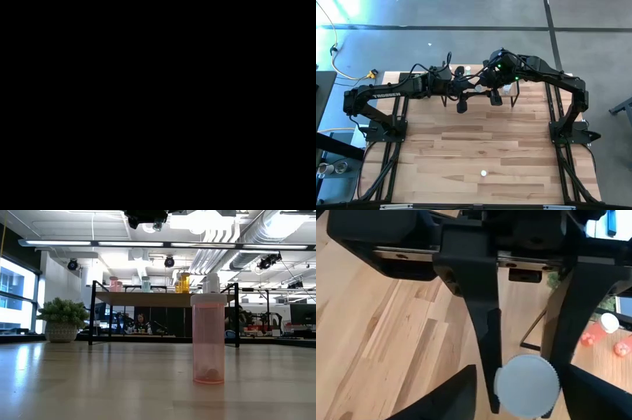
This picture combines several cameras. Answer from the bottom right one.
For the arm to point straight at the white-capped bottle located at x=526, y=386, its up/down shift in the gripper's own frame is 3mm down.
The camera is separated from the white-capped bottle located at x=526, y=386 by 104mm.
